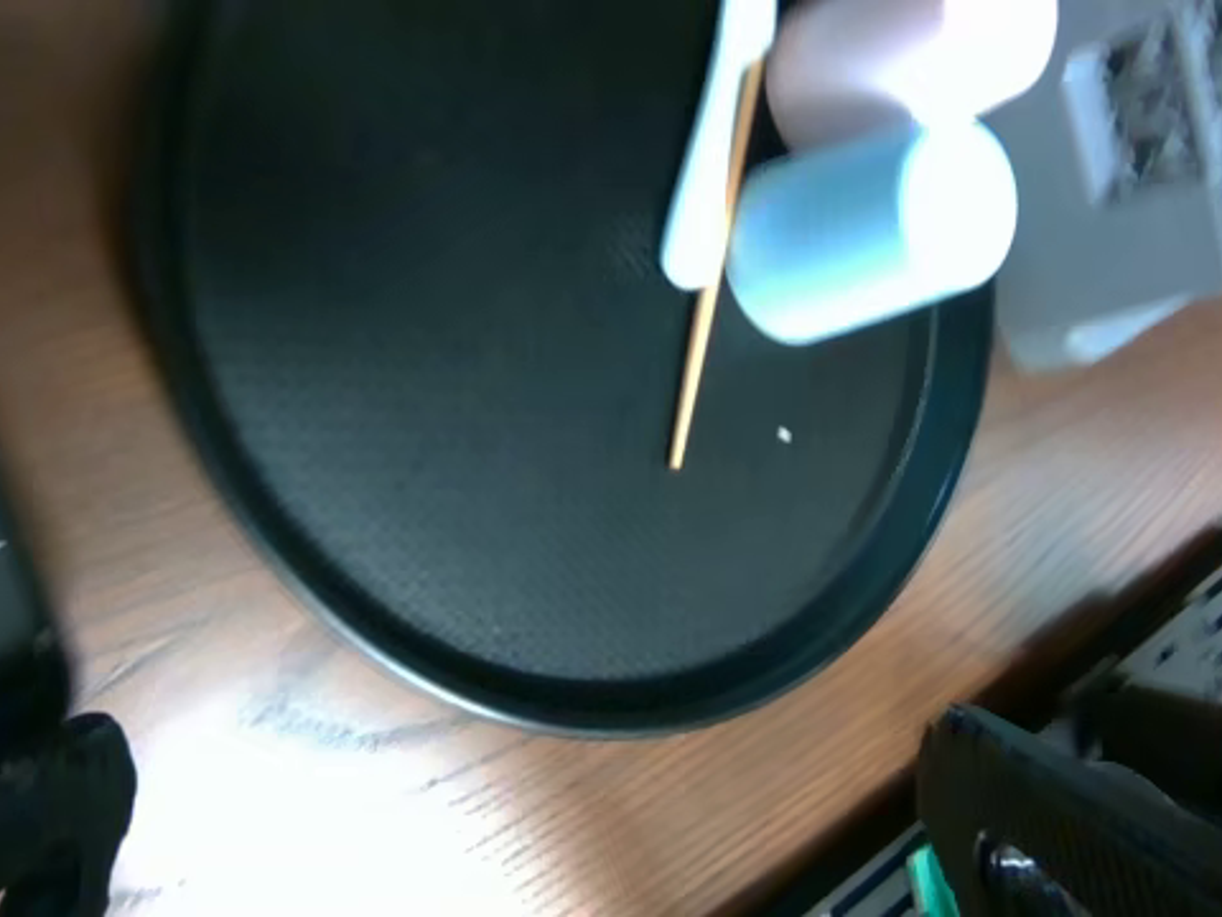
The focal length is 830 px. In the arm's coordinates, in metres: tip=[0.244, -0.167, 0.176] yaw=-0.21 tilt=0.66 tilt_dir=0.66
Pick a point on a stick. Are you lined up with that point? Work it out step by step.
Stick: at (757, 72)
Where the gripper would land if it went straight down: (260, 580)
Offset right in the image ≈ 0.189 m
Offset up in the image ≈ 0.201 m
Image right, in the arm's axes = (cos(yaw), sin(yaw)) = (cos(-0.21), sin(-0.21)) = (0.978, -0.208)
Image up, in the arm's axes = (-sin(yaw), cos(yaw)) = (0.208, 0.978)
Move = offset right × image right + offset up × image up = 0.189 × (0.978, -0.208) + 0.201 × (0.208, 0.978) = (0.227, 0.157) m
Goal = tip + move = (0.244, -0.167) + (0.227, 0.157) = (0.471, -0.010) m
Distance to move = √(0.227² + 0.157²) = 0.276 m
Lined up (within 0.02 m)? 0.276 ≥ 0.02, so no
